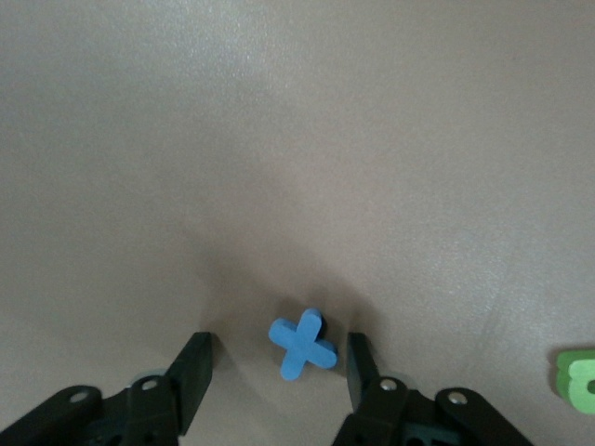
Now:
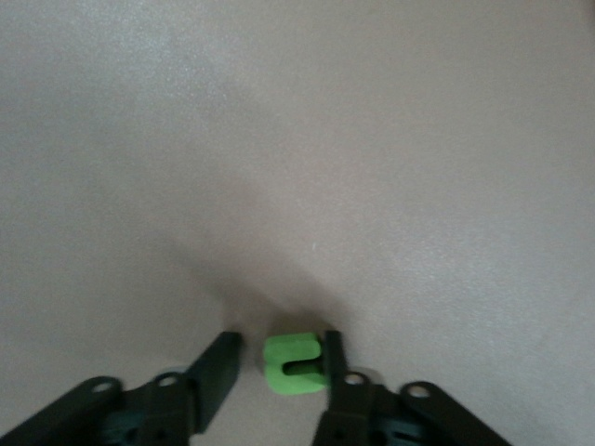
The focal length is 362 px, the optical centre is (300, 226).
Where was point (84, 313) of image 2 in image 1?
[379, 312]
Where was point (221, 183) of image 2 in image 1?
[536, 191]
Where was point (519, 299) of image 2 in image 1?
out of view
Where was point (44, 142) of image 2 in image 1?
[362, 139]
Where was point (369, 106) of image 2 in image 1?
out of view
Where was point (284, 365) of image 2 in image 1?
[588, 382]
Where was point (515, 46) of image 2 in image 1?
out of view
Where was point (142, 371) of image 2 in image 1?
[429, 373]
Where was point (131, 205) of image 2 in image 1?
[441, 207]
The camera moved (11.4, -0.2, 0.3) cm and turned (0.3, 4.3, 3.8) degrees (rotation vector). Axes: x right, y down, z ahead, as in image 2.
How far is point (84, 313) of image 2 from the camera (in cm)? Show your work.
In image 1: (379, 312)
Lens distortion: small
With the camera's turn undone = (379, 312) rotated by (-0.3, -4.3, -3.8) degrees = (357, 308)
Shift in x = 357 - 84 = 273 px
Pixels from centre = 357 - 300 = 57 px
Depth = (focal length · move right - pixels from centre · move ahead) / shift = (362 · 11.4 - 57 · 0.3) / 273 = (4126.8 - 17.1) / 273 = 4109.7 / 273 = 15.1 cm
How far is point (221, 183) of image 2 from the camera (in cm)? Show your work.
In image 1: (536, 191)
Lens distortion: small
With the camera's turn undone = (536, 191) rotated by (-0.3, -4.3, -3.8) degrees = (496, 180)
Shift in x = 496 - 221 = 275 px
Pixels from centre = 496 - 300 = 196 px
Depth = (focal length · move right - pixels from centre · move ahead) / shift = (362 · 11.4 - 196 · 0.3) / 275 = (4126.8 - 58.8) / 275 = 4068 / 275 = 14.8 cm
